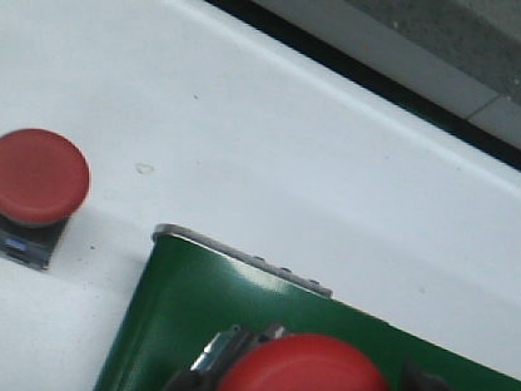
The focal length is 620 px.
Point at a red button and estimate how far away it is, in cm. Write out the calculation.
Position in the image: (34, 172)
Edge pixels: (35, 129), (35, 224)
Size in pixels = 224 − 129 = 95 px
Real size ≈ 3.7 cm
Distance from the camera = focal length × real size / size in pixels = 620 × 3.7 / 95 = 24.1 cm
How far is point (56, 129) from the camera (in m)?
0.312
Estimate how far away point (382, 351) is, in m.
0.279
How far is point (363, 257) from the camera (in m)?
0.368
